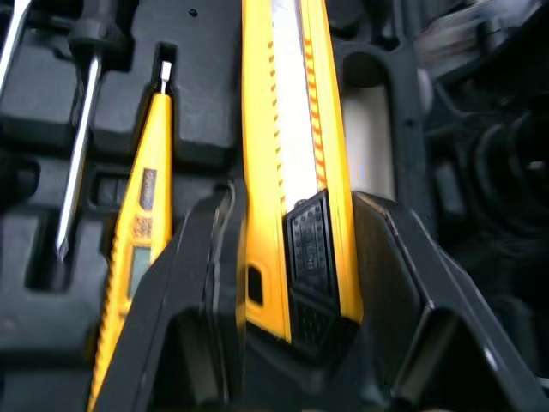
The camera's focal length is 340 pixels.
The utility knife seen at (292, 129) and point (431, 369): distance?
Best guess: 0.071 metres.

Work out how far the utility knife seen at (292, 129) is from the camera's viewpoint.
It's about 0.102 metres away.

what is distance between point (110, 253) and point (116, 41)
Estimated: 0.074 metres.

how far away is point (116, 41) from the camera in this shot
Estimated at 0.118 metres.

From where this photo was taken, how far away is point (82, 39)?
Approximately 0.113 metres.

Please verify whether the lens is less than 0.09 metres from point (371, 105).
no

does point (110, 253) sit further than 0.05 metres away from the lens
yes

